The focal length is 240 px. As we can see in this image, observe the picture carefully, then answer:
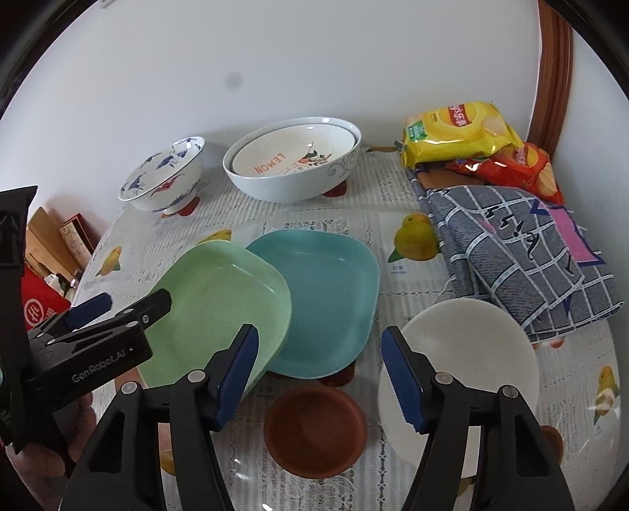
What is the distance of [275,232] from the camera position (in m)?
0.252

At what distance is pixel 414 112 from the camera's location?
0.353 metres

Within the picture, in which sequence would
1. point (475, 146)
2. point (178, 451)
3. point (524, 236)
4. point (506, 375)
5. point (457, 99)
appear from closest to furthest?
point (178, 451) < point (506, 375) < point (524, 236) < point (475, 146) < point (457, 99)

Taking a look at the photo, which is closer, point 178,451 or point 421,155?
point 178,451

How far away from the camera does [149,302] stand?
13.3 centimetres

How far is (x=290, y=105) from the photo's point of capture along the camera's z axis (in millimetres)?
354

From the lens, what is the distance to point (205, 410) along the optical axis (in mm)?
61

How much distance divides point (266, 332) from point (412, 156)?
0.980 ft

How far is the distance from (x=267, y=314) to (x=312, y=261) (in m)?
0.088

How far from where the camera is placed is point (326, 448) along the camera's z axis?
0.455 ft

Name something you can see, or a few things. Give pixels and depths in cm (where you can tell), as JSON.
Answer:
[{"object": "checked grey cloth", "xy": [518, 252], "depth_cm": 19.3}, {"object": "blue-and-white crane bowl", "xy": [165, 177]}, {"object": "small brown dish", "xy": [315, 429], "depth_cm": 15.0}, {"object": "green square plate", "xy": [220, 307], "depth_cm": 19.5}, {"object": "blue plate", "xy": [330, 299], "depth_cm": 22.6}, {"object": "white bowl", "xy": [463, 354], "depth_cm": 15.4}]

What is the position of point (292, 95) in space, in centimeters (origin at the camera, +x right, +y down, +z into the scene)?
(-4.7, -29.8, 34.0)

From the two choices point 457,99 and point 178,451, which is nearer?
point 178,451

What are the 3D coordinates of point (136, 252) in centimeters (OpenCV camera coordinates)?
(-30.3, -2.6, 31.6)

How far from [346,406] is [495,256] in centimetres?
16.6

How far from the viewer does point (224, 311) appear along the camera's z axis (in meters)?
0.193

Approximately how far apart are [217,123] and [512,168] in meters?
0.505

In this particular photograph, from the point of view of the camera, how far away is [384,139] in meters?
0.402
